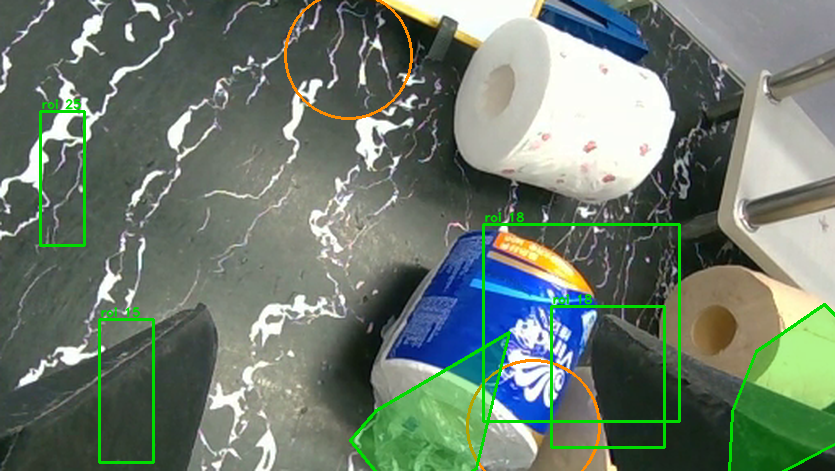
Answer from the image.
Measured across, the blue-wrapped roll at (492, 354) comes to 101 millimeters.
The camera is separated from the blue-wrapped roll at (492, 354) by 335 millimeters.
